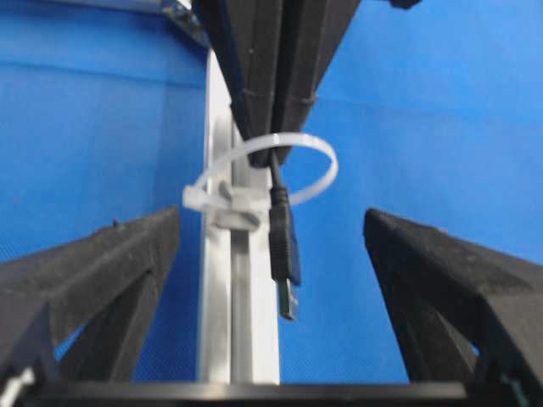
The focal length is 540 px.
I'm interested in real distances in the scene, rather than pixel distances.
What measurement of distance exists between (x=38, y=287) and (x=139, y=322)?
0.164 ft

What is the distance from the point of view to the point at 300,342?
0.233 meters

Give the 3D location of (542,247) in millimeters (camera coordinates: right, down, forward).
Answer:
(152, 26, 291)

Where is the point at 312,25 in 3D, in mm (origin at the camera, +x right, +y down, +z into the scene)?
(17, -58, 178)

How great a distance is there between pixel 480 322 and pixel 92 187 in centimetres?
20.8

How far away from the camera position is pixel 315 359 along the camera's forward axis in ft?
0.754

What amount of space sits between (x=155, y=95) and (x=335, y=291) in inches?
5.67

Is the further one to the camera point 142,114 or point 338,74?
point 338,74

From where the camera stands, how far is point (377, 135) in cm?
31.6

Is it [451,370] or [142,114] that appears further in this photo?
[142,114]

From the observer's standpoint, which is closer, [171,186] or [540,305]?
[540,305]

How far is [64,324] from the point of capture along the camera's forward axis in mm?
85

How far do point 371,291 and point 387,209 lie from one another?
5.0cm

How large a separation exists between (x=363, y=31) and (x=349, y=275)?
191 millimetres

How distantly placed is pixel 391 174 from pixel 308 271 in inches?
3.29

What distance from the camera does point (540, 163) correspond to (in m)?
0.329

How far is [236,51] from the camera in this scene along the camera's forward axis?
17.7 centimetres

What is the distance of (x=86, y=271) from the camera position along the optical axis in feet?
0.306

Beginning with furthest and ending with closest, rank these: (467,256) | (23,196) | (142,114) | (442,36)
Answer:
(442,36) > (142,114) > (23,196) > (467,256)

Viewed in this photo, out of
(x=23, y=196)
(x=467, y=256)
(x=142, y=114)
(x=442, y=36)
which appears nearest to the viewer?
(x=467, y=256)

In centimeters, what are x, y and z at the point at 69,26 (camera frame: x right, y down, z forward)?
(-11.2, -10.1, 31.3)

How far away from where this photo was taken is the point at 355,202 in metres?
0.283

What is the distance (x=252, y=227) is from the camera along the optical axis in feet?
0.721
